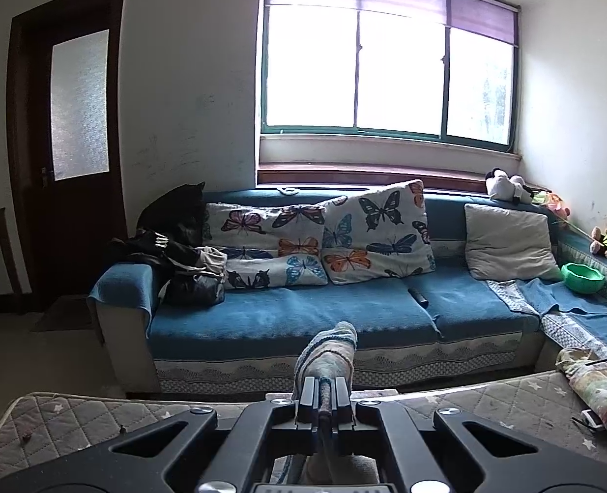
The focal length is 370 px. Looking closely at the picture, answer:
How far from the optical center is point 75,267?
219.5cm

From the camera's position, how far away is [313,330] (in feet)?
4.342

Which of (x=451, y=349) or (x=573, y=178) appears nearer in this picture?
(x=451, y=349)

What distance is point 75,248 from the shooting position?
2.149 m

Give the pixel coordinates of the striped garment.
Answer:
(327, 353)

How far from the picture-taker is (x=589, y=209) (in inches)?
73.46

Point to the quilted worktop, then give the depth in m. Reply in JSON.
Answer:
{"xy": [76, 424], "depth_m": 0.425}

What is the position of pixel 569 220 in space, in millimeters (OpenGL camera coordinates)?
(1829, 250, -2048)

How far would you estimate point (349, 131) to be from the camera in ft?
8.669

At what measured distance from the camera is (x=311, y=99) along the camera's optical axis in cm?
257.1

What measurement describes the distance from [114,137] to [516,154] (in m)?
2.953

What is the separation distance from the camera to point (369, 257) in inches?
70.73

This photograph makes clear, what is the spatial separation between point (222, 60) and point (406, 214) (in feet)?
4.228

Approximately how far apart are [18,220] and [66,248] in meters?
0.420

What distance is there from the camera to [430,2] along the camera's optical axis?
90.37 inches

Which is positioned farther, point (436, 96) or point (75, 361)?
point (436, 96)

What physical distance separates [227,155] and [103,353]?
1252 millimetres

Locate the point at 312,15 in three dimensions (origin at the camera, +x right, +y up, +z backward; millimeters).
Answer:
(42, 1735, -2340)

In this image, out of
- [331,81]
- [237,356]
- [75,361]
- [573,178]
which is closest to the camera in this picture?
[237,356]
